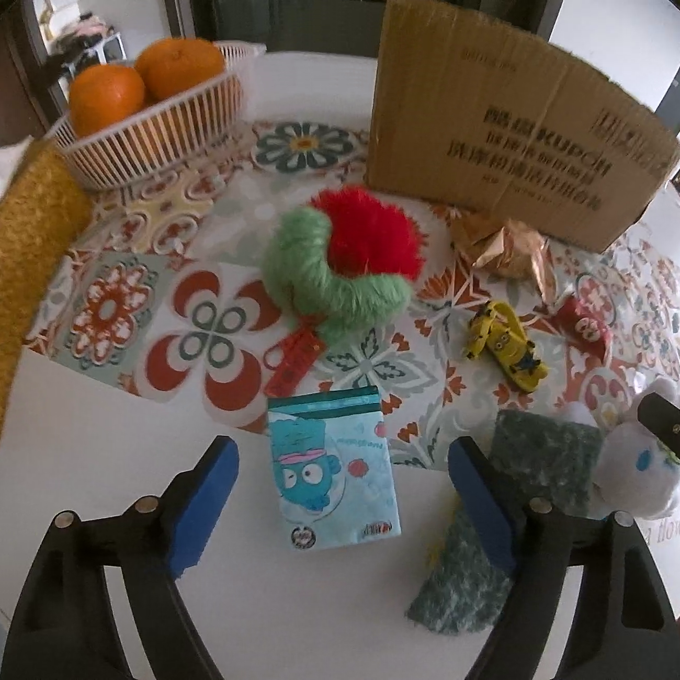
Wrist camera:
If you push the cardboard box at x=487, y=116 toward the centre of the photo, on which side of it are you, left or right? Answer in JSON.
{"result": "right"}

Is the pixel column number of the cardboard box at x=487, y=116 lower than that of the image's centre column? Answer in JSON.
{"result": "no"}

